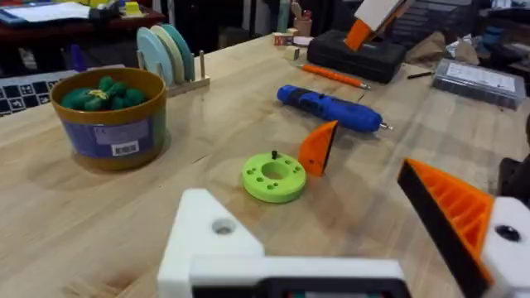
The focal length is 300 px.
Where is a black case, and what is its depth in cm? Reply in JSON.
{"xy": [373, 63], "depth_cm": 73.9}
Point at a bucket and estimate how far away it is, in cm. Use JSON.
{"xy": [117, 136], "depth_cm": 37.2}
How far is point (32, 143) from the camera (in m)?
0.446
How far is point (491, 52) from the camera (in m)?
1.151
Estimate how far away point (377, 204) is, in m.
0.407
